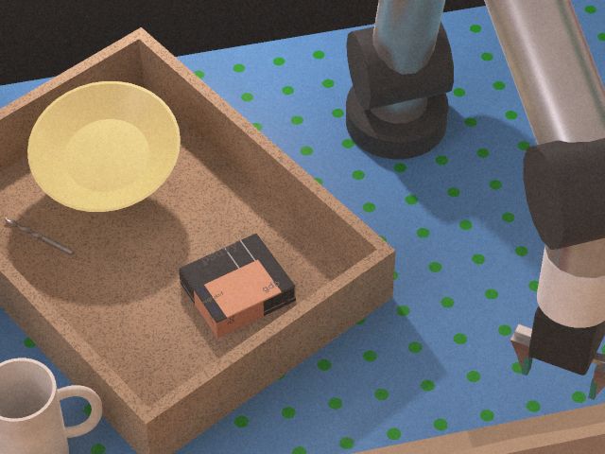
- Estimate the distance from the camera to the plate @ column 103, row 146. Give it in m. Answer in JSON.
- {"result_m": 1.78}
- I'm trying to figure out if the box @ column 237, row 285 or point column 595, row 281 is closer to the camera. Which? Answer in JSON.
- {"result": "point column 595, row 281"}
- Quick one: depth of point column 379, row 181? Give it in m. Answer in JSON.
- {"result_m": 1.84}
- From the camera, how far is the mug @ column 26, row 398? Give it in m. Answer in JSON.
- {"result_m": 1.61}
